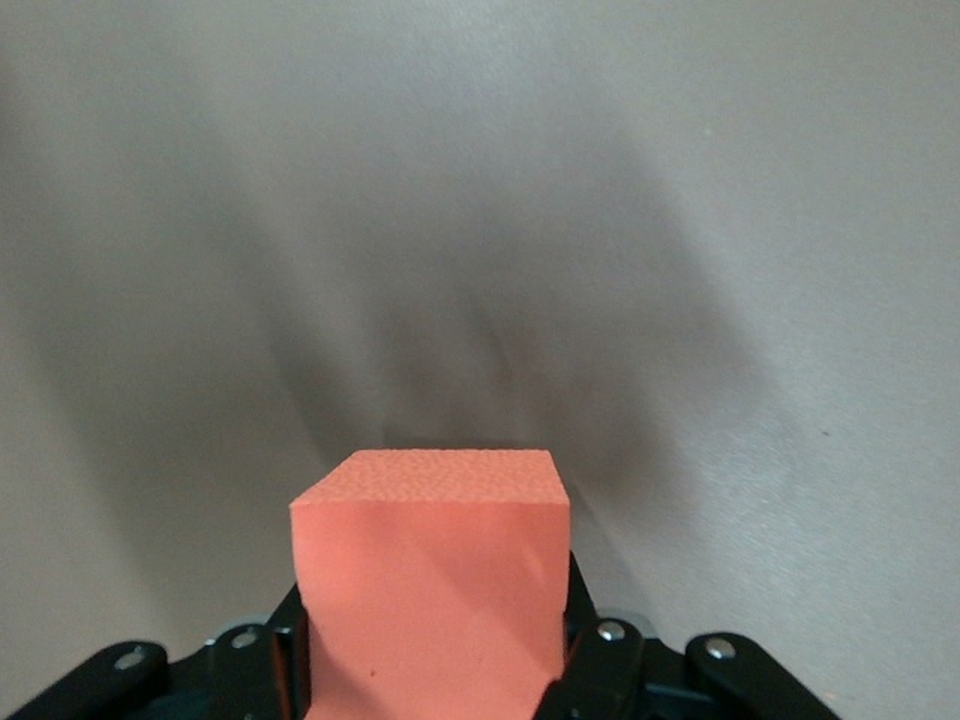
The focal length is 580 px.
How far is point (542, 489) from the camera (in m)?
0.13
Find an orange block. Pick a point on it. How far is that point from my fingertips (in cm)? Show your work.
Where the fingertips would meet: pixel (445, 573), depth ≈ 16.4 cm
Orange block: pixel (431, 558), depth ≈ 11.9 cm
Forward = object depth - fingertip depth = 11.9 - 16.4 = -4.5 cm
Right of the fingertips ≈ 0.0 cm
Down from the fingertips ≈ -1.9 cm
Distance = √(forward² + right² + down²) = √((-4.5)² + 0.0² + (-1.9)²) = 4.9 cm
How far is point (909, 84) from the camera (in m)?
0.17
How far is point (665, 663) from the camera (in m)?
0.11
